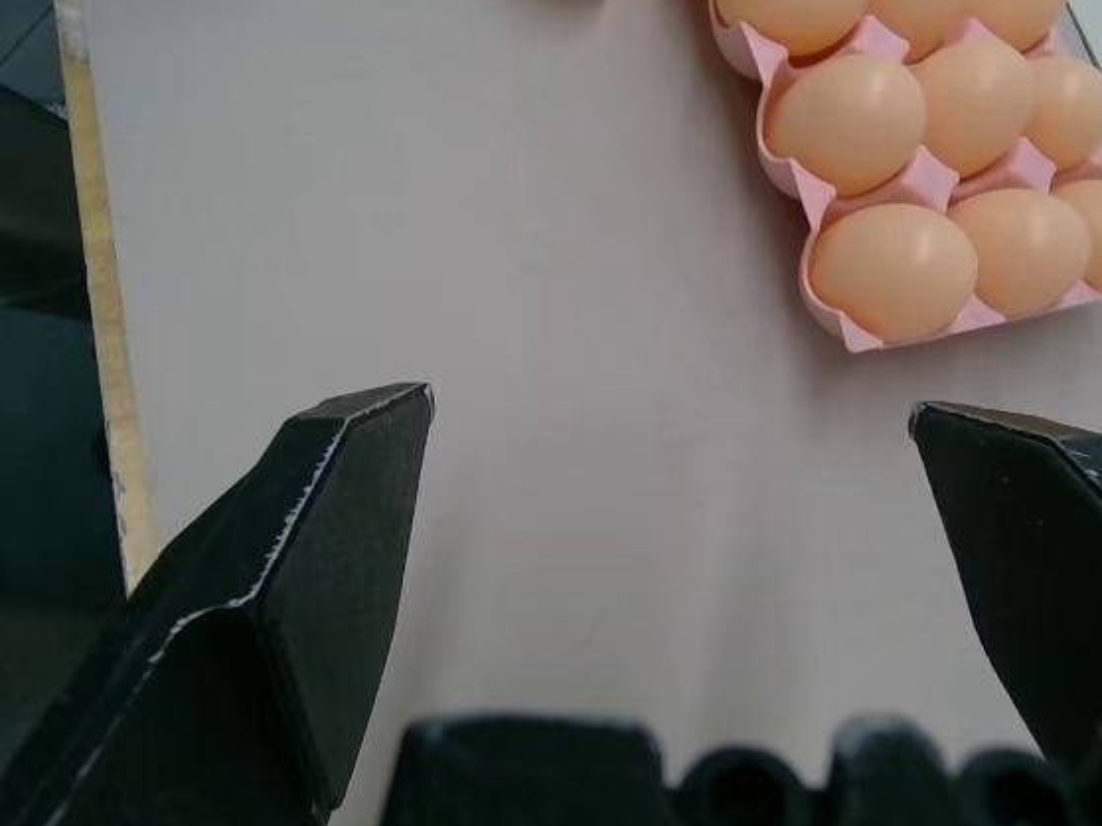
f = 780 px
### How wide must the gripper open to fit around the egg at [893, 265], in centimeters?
I'd estimate 4.2 centimeters.

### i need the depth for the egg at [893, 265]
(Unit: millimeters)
Roughly 209 millimeters.

